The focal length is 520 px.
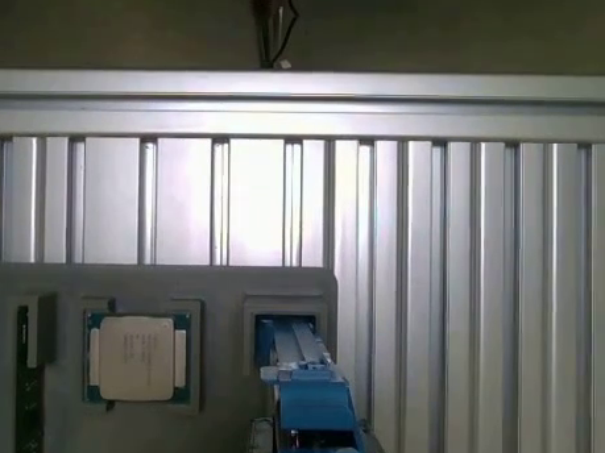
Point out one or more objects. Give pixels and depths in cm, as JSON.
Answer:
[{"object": "blue caddy", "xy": [313, 420], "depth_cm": 11.2}, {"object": "small square chip", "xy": [140, 356], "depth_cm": 25.1}, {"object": "grey holder", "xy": [230, 287], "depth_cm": 26.8}]

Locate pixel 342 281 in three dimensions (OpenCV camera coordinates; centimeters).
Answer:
(2.1, 3.0, 28.2)

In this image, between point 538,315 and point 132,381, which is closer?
point 132,381

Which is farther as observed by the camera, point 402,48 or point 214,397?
point 402,48

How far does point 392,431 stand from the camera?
27.9 centimetres

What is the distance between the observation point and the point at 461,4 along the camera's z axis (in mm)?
1123

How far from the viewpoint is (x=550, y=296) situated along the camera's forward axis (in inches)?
11.39

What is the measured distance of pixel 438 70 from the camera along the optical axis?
111.0 cm

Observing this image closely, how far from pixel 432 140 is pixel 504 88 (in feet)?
0.157

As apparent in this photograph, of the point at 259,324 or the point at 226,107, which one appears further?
the point at 226,107

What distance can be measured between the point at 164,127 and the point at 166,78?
0.027 meters

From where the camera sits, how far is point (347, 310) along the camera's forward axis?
28.0 cm

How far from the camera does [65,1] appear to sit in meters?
1.093

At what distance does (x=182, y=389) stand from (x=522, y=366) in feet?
0.596

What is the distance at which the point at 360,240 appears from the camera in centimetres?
28.3

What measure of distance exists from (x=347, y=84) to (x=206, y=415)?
0.192 metres

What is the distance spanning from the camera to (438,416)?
0.926ft

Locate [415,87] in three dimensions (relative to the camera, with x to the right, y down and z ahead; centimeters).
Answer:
(6.2, -7.6, 28.8)
